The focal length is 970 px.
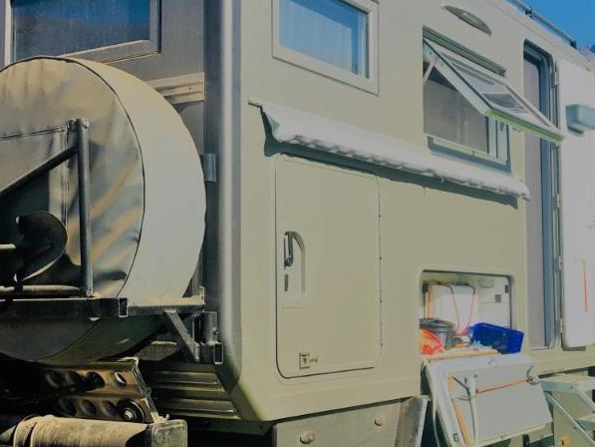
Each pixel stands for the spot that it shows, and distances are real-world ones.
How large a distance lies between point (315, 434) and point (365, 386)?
14.2 inches

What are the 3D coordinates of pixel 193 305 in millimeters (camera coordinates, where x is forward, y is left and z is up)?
(3656, 391, -310)

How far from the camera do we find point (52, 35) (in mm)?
4499

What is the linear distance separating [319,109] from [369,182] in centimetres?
46

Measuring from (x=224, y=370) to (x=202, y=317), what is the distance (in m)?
0.22

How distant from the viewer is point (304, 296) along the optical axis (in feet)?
13.4

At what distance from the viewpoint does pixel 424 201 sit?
5101 mm

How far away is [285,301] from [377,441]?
97cm

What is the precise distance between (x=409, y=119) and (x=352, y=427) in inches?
64.0

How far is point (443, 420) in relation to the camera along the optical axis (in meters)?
4.79

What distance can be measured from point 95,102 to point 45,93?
262mm

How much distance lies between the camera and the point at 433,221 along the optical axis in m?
5.19

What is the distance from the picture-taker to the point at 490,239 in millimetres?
5899

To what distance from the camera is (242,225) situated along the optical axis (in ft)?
12.4

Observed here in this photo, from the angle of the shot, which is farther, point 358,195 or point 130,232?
point 358,195

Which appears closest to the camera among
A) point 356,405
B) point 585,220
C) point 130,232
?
point 130,232

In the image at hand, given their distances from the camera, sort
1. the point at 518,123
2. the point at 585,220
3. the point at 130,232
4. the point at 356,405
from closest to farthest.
1. the point at 130,232
2. the point at 356,405
3. the point at 518,123
4. the point at 585,220

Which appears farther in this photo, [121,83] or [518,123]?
[518,123]

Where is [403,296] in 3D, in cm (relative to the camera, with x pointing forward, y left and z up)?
(481, -51, -36)

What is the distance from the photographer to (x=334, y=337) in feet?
14.0

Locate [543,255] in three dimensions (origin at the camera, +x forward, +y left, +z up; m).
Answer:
(6.86, -1.70, -0.22)

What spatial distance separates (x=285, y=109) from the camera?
4.07 metres

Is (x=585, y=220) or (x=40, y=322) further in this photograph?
(x=585, y=220)
